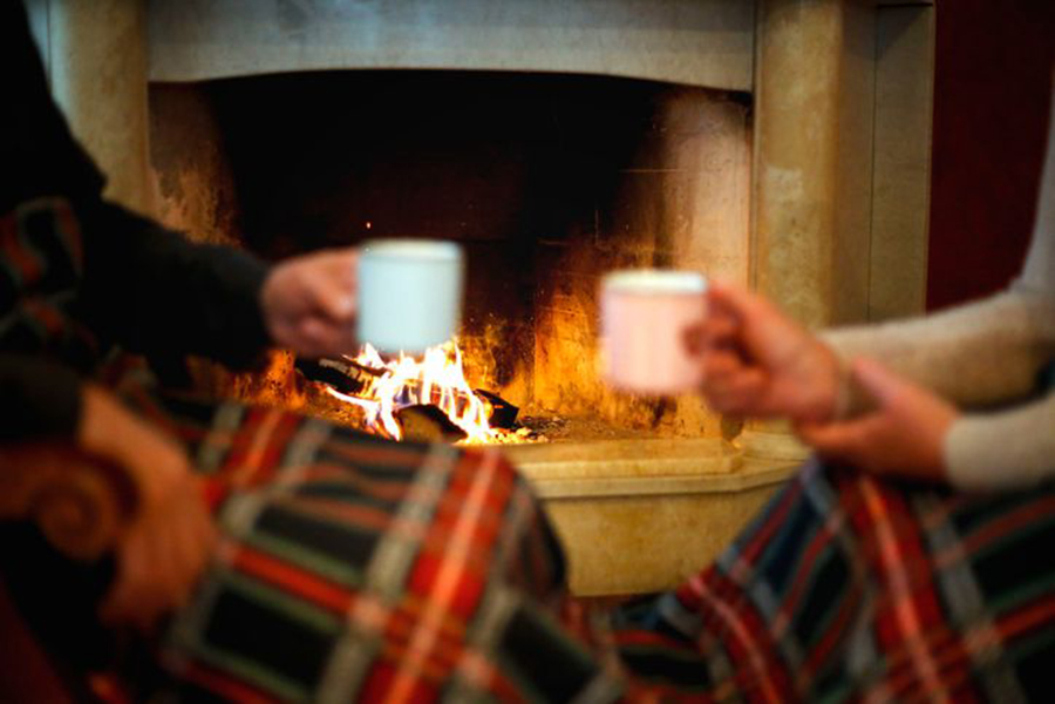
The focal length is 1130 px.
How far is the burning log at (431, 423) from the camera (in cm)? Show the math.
Opposite edges: (399, 428), (464, 431)
Physical size ≈ 13.9 cm
Size in the image = √((464 − 399)² + (431 − 428)²) = 65 px
Distance = focal length × physical size ÷ size in the image = 1130 × 13.9 ÷ 65 = 241.6 cm
